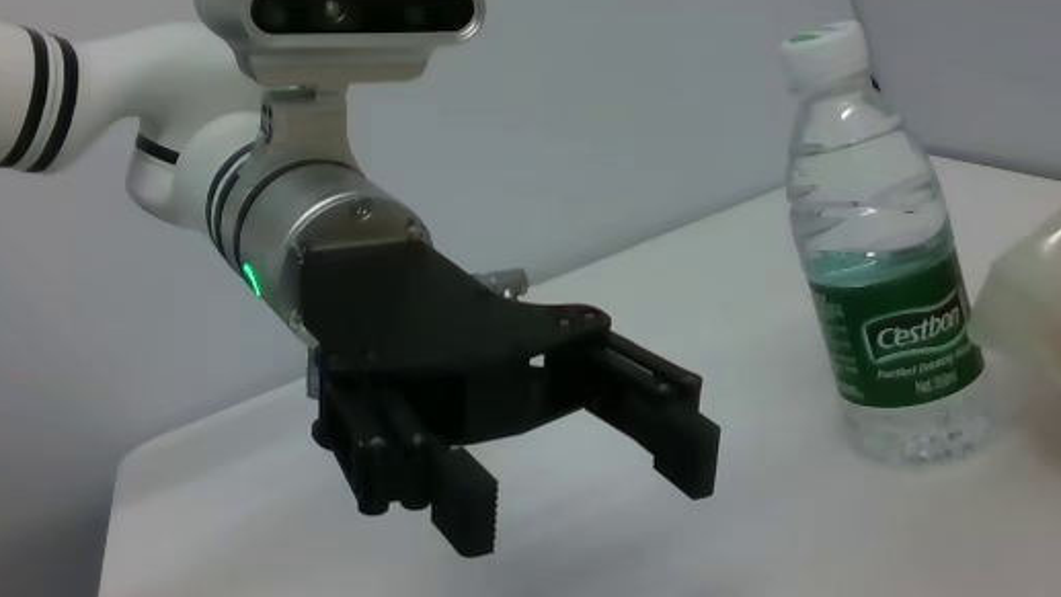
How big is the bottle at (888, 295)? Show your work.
True span ≈ 18.0 cm
Opposite edges: (821, 26), (929, 460)
Span in the image = √((929 − 821)² + (460 − 26)²) = 447 px
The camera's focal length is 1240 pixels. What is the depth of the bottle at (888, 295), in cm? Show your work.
Distance from the camera = focal length × true span ÷ span in the image = 1240 × 18.0 ÷ 447 = 49.9 cm
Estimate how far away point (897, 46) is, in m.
0.885
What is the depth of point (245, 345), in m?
0.851
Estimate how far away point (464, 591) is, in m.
0.523
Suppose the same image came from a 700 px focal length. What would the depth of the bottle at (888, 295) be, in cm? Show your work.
Distance from the camera = focal length × true span ÷ span in the image = 700 × 18.0 ÷ 447 = 28.2 cm
